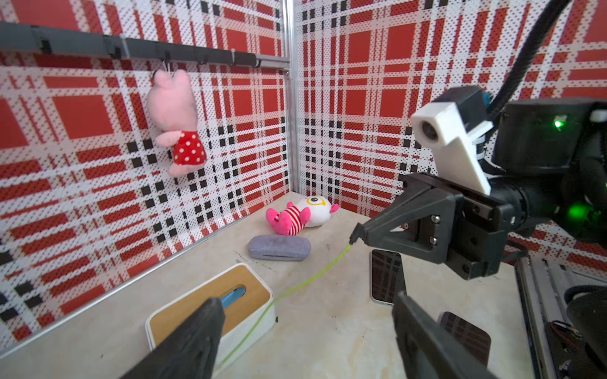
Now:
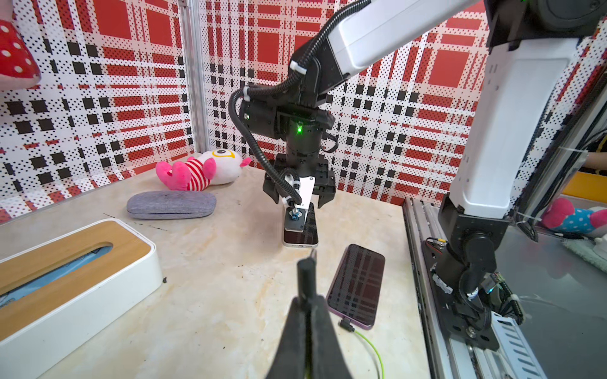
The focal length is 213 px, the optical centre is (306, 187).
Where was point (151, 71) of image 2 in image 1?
[263, 133]
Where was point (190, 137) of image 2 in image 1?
[286, 178]
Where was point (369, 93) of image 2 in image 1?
hidden
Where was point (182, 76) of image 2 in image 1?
[283, 131]
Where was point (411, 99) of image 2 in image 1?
hidden
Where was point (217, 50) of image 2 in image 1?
[310, 107]
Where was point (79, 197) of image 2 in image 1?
[217, 233]
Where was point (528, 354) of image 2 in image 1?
out of view
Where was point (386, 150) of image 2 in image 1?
hidden
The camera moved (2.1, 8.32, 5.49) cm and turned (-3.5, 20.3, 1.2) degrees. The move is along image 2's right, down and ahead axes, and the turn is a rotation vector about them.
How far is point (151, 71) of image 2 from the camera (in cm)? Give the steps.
Same point in image 1: (263, 133)
Lens distortion: small, but non-square pixels can throw off triangulation
Estimated depth ≈ 58.2 cm
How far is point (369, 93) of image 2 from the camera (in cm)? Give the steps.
Same point in image 1: hidden, so can't triangulate
Estimated depth ≈ 58.7 cm
